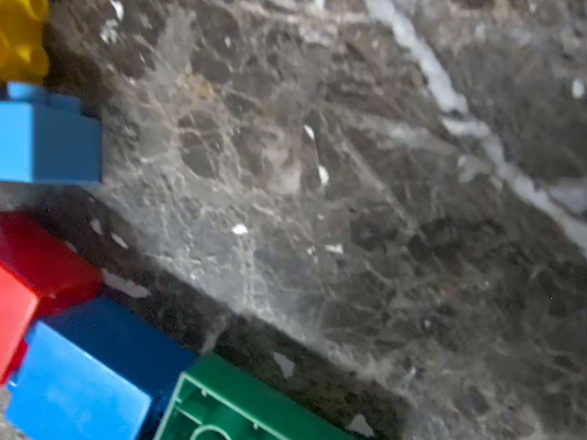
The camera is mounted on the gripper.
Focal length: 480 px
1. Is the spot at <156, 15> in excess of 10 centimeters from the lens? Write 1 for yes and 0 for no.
1
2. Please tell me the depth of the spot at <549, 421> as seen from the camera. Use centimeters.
13.3
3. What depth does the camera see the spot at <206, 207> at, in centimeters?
14.8
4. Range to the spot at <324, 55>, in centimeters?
13.8
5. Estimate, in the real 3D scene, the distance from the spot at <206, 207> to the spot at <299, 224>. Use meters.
0.030
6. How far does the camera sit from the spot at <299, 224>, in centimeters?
14.2
